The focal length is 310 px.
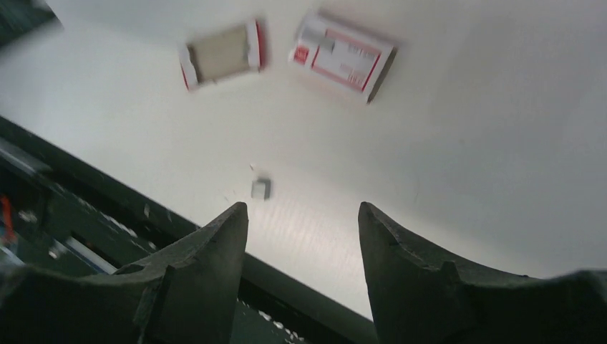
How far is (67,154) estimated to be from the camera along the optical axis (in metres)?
0.346

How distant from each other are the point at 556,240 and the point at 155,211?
0.316 metres

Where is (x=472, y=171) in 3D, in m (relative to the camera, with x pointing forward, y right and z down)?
(0.190, 0.103, 0.000)

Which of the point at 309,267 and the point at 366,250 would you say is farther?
the point at 309,267

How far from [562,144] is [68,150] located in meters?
0.448

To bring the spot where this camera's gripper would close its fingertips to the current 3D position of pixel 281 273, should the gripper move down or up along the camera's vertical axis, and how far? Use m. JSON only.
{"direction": "down", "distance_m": 0.064}

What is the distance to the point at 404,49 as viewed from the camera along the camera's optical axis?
0.201 m

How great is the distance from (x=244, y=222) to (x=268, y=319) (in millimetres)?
151

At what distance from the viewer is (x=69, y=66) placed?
33.4 centimetres

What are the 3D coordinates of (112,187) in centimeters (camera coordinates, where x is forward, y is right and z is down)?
(32.0, -20.3, 1.6)

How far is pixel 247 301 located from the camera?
260mm

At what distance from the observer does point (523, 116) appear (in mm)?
178

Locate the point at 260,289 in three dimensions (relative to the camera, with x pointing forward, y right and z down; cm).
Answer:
(25.8, -3.8, 9.8)

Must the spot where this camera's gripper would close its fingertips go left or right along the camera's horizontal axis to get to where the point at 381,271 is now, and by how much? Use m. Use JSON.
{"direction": "right", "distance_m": 0.028}

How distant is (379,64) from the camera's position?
0.195 metres

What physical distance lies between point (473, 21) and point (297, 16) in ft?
0.391

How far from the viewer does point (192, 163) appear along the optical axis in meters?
0.275

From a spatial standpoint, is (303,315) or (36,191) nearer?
(303,315)

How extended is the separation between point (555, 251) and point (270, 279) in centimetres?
19.5

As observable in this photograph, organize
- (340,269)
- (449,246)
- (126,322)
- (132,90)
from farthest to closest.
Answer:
1. (132,90)
2. (340,269)
3. (449,246)
4. (126,322)

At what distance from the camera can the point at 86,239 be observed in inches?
13.21

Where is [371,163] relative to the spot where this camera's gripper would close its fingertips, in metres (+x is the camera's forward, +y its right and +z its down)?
(0.064, 0.047, -0.023)

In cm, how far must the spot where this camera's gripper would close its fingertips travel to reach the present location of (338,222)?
8.3

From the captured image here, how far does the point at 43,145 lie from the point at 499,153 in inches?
18.40

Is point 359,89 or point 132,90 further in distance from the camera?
point 132,90

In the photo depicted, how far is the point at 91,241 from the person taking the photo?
33.2cm

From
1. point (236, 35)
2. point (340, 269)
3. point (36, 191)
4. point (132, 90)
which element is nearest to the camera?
point (340, 269)
